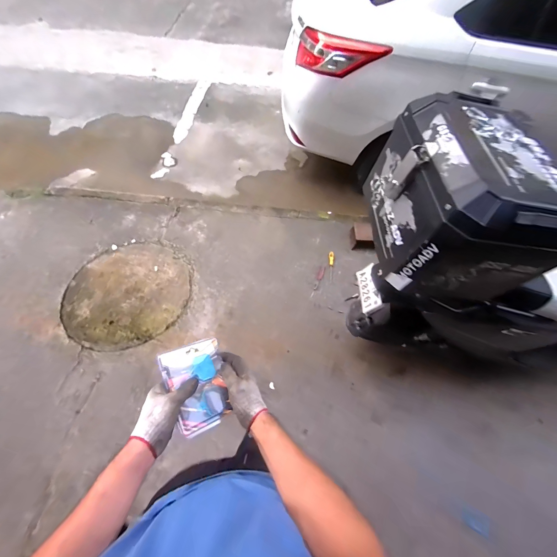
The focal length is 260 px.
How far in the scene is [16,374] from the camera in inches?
53.60

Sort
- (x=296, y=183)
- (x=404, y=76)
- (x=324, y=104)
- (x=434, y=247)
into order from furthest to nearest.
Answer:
(x=296, y=183)
(x=324, y=104)
(x=404, y=76)
(x=434, y=247)

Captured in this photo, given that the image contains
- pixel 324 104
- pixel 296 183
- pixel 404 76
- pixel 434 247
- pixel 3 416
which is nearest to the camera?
pixel 434 247

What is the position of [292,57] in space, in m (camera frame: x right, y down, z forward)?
(0.111, -1.749, 2.053)

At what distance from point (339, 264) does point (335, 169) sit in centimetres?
108.8

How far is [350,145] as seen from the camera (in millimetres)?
2145

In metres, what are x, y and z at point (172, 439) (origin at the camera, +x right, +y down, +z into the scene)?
(-0.531, 0.808, 1.301)

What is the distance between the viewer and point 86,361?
146.4cm

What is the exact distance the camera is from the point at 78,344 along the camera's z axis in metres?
1.525

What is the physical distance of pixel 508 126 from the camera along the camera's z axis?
574 millimetres

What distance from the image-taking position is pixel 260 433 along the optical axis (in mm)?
452

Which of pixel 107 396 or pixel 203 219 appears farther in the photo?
pixel 203 219

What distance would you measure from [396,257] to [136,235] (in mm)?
1954

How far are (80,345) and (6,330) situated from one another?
42.0 centimetres

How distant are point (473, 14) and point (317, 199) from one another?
1441 mm

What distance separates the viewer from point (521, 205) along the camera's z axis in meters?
0.421

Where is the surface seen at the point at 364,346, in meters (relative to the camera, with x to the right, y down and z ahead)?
(0.504, 0.400, 1.529)

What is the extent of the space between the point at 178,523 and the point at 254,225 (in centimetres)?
189.1

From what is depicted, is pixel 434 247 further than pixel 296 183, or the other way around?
pixel 296 183

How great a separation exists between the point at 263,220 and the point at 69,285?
1.420 meters

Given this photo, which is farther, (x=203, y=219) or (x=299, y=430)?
(x=203, y=219)

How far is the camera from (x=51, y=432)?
127.3 cm

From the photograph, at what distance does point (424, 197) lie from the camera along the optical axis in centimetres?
52.5
